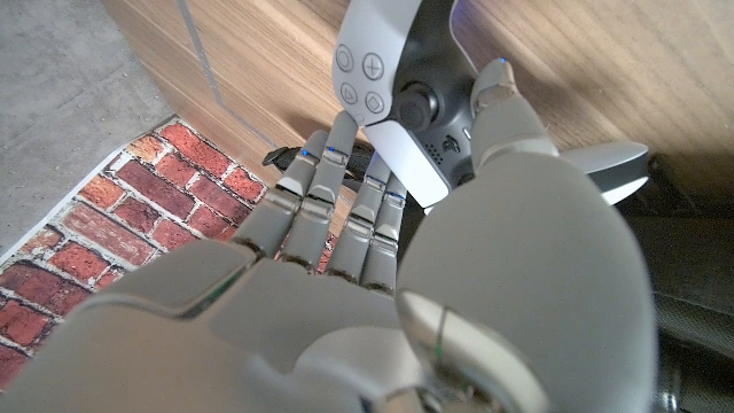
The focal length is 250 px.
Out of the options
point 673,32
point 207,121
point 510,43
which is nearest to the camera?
point 673,32

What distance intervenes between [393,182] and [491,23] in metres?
0.110

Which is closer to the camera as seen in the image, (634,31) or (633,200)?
(634,31)

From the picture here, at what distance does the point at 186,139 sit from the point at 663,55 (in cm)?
85.7

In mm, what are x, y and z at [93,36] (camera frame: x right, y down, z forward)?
(-486, -290, 446)

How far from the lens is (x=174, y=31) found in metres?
0.368

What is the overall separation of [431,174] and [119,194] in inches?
31.90

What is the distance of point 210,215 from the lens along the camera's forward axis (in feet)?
2.247

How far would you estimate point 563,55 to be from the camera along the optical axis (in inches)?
5.82

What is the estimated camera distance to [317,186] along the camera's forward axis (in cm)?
11.7

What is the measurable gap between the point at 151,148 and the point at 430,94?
814 mm

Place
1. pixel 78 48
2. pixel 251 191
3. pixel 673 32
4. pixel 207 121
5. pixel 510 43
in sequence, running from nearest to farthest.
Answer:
1. pixel 673 32
2. pixel 510 43
3. pixel 78 48
4. pixel 207 121
5. pixel 251 191

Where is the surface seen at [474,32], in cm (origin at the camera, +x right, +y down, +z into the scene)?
(6.6, -10.8, 16.4)

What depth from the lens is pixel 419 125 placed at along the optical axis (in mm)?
104

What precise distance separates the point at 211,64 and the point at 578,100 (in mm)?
453

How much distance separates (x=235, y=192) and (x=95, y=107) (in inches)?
11.85

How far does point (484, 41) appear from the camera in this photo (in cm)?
16.5

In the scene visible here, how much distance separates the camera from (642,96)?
14.3 centimetres

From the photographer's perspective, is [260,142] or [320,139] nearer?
[320,139]

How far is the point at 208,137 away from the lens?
26.93 inches

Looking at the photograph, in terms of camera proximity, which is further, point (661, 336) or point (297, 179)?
point (661, 336)

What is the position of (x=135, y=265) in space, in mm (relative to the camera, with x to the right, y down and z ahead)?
(-571, 113, 618)

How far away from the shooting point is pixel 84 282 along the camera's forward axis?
1.901 ft
